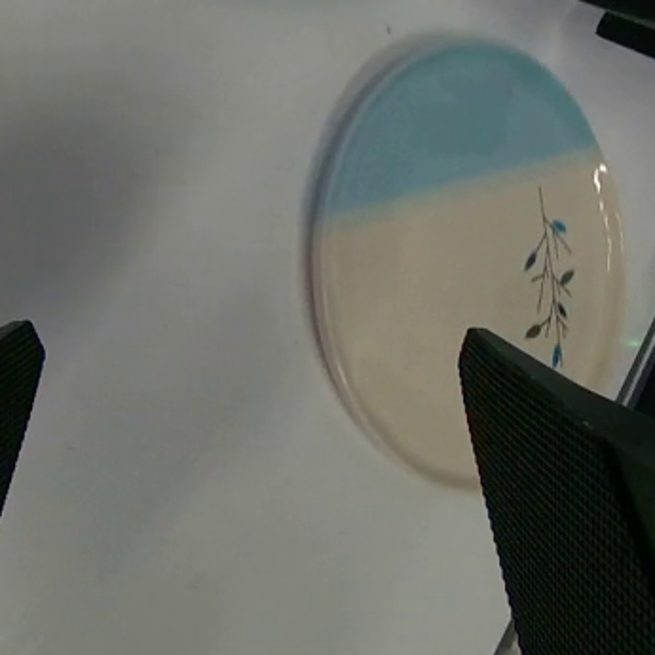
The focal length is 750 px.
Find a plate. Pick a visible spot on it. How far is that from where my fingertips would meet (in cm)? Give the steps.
Where the fingertips would meet: pixel (244, 340), depth: about 14.9 cm
Plate: pixel (464, 207), depth: about 34.0 cm
Ahead = object depth - fingertip depth = 34.0 - 14.9 = 19.1 cm
Right of the fingertips: about 9.3 cm
Down from the fingertips: about -3.8 cm
Total distance = sqrt(ahead^2 + right^2 + down^2) = sqrt(19.1^2 + 9.3^2 + (-3.8)^2) = 21.6 cm
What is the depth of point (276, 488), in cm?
28.0
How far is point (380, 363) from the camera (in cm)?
30.9
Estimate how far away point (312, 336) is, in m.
0.292
